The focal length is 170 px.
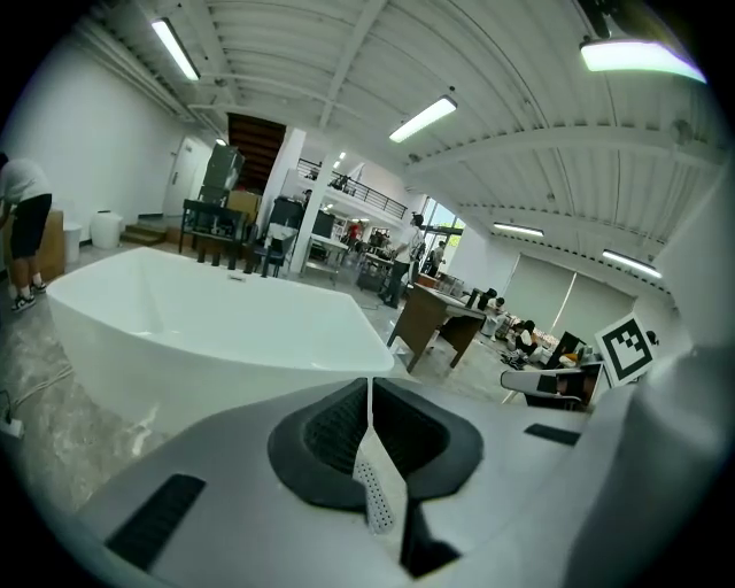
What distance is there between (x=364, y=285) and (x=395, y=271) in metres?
0.87

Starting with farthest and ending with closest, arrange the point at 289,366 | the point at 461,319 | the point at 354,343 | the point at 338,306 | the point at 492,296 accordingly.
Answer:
1. the point at 492,296
2. the point at 461,319
3. the point at 338,306
4. the point at 354,343
5. the point at 289,366

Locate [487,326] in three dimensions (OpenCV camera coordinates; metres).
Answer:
(3.066, 0.890, 3.956)

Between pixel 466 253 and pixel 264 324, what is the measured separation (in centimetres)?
576.7

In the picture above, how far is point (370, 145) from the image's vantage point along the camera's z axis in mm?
2916

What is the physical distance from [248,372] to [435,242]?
5.52m

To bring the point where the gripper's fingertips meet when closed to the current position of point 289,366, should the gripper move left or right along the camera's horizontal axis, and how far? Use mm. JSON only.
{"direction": "left", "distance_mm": 224}

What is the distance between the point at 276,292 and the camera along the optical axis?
876mm

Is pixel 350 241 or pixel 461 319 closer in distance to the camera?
pixel 461 319

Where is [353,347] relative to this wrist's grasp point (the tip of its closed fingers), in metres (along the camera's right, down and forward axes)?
(-0.088, 0.219, 0.725)

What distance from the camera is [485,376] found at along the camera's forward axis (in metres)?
1.91

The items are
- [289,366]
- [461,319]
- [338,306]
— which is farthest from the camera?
[461,319]

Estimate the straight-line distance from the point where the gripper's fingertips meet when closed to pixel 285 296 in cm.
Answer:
91.1

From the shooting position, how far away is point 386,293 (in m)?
3.55

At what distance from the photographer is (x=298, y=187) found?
409.8cm

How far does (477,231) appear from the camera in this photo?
469.9 cm

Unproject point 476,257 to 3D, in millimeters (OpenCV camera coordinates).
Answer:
(3340, -1091, 4886)

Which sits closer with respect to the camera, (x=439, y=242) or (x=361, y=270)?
(x=361, y=270)

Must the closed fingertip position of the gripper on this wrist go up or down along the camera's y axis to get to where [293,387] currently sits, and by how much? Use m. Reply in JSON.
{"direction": "down", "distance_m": 0.229}

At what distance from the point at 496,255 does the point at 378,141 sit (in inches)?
175.72

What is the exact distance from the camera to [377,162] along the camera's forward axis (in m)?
3.11

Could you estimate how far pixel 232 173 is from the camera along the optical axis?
242.9cm

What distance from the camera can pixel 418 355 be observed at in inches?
58.63

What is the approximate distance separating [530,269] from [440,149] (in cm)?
415.1

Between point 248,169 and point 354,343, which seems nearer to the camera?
point 354,343

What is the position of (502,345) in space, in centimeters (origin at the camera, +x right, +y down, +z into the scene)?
(338.9, 134.3, 368.7)

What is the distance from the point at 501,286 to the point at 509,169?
3.50 metres
